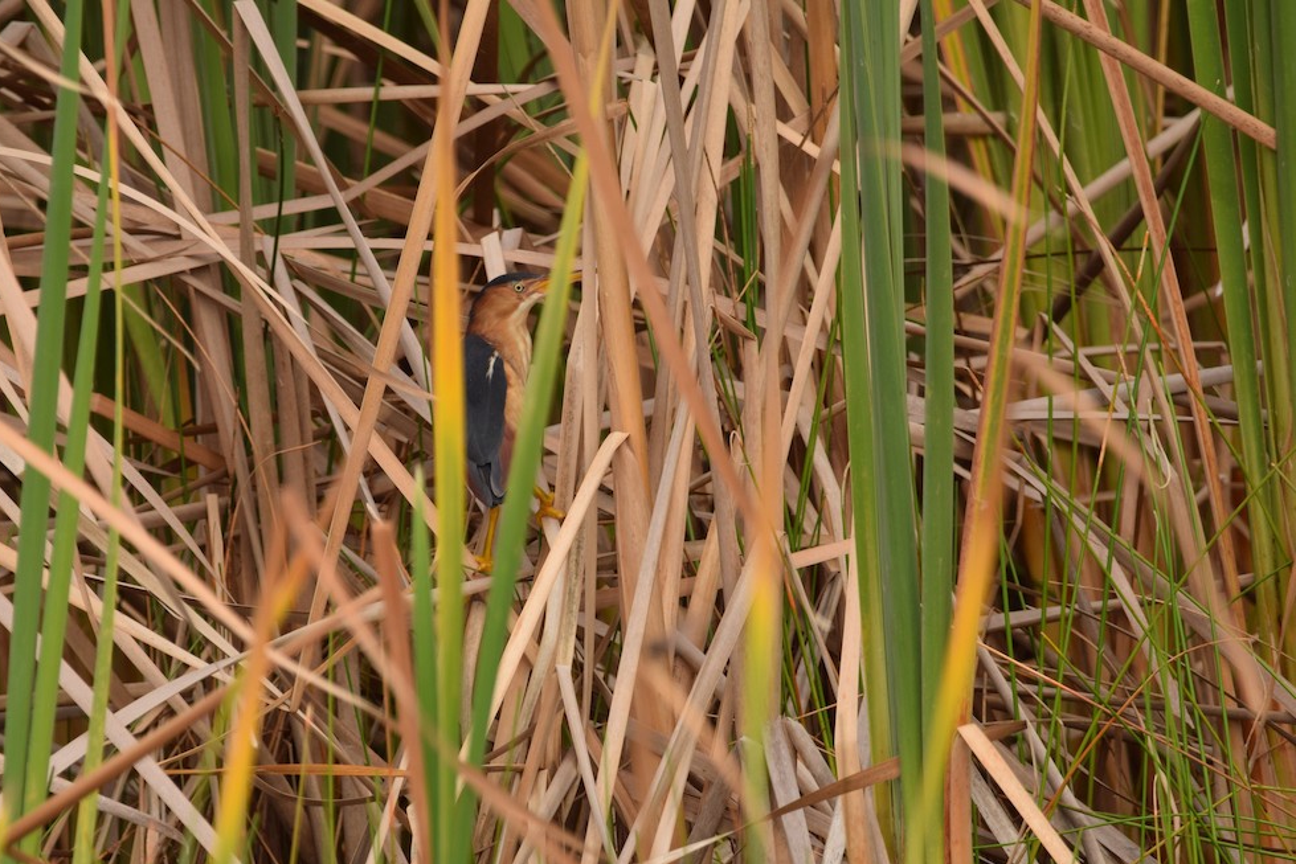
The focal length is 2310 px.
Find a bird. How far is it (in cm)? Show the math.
Location: (499, 389)
Opposite edges: (486, 570), (505, 275)
Size in the image = √((505 - 486)² + (570 - 275)²) = 296 px
True size ≈ 22.0 cm
Depth = focal length × true size / size in the image = 2310 × 22.0 / 296 = 171.7 cm
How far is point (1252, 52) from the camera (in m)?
1.232
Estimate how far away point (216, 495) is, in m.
1.331
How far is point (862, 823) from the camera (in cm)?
109.3
